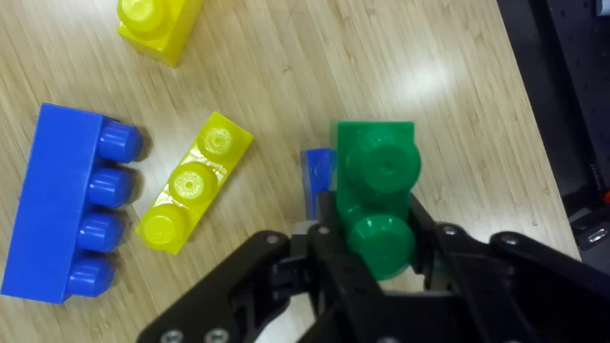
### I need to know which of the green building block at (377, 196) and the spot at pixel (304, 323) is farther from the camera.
spot at pixel (304, 323)

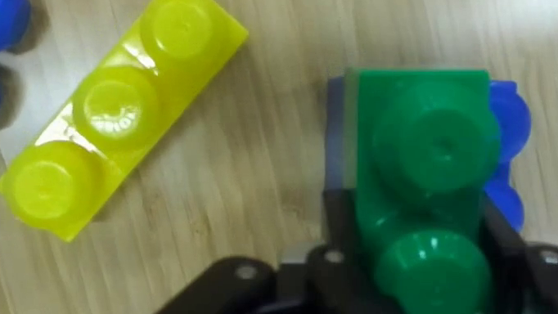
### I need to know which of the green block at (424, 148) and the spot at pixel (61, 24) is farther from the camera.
spot at pixel (61, 24)

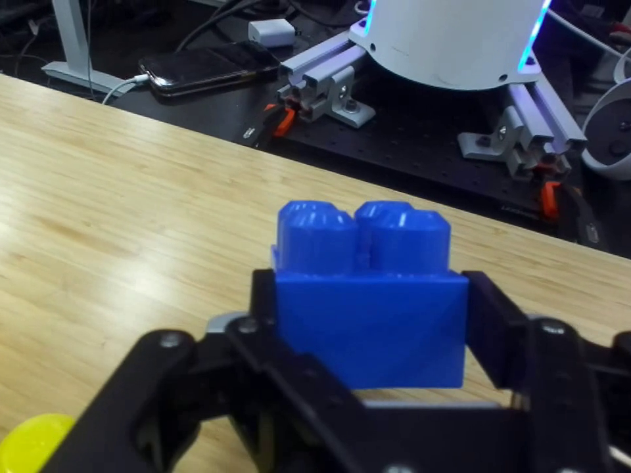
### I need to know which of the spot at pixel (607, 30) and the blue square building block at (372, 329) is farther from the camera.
spot at pixel (607, 30)

